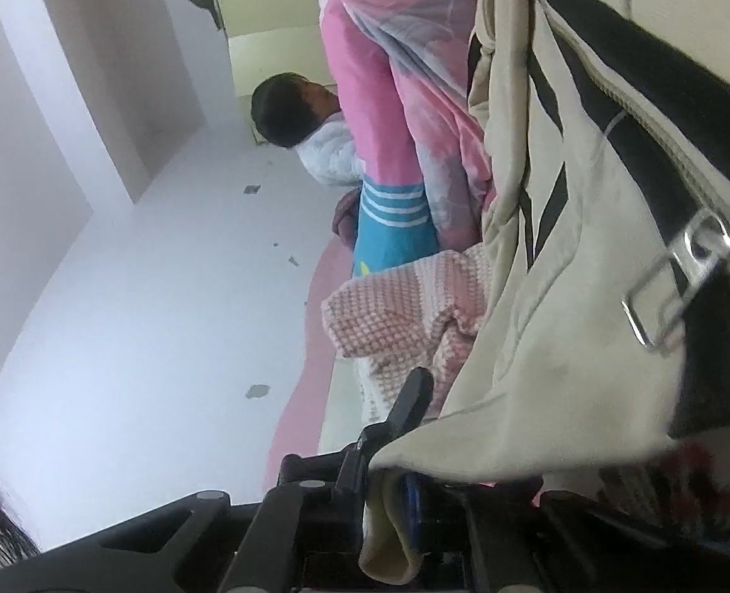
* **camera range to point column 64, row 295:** 206 cm
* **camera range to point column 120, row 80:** 255 cm
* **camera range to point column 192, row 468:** 138 cm
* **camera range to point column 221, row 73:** 272 cm
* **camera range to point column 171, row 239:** 220 cm
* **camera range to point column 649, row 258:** 9 cm
